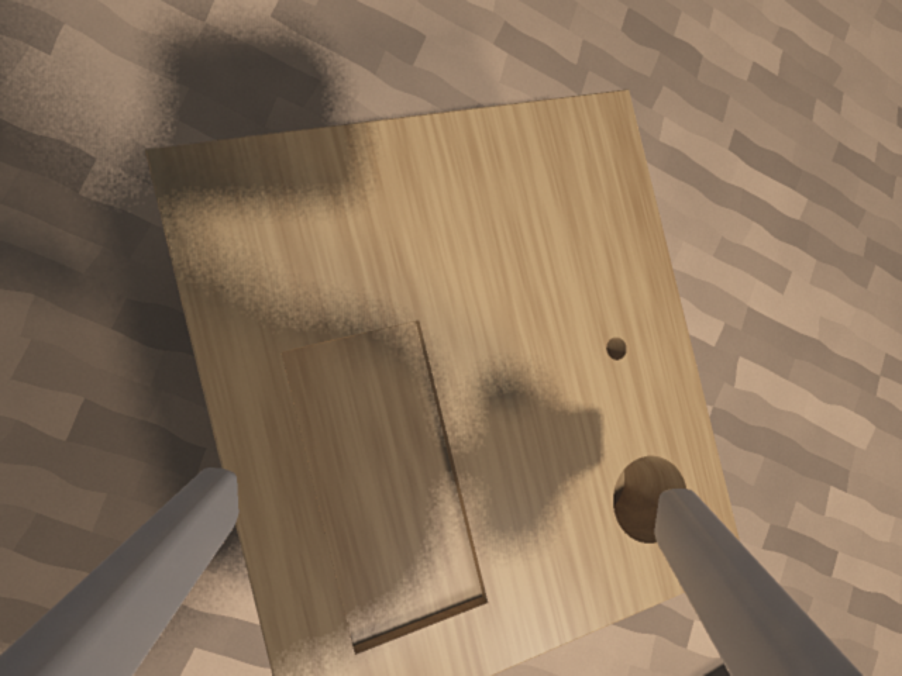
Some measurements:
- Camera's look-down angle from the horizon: 74°
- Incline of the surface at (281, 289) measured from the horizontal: 0°
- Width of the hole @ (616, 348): 6 mm
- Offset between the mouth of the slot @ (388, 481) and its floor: 4 mm
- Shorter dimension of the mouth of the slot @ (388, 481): 32 mm
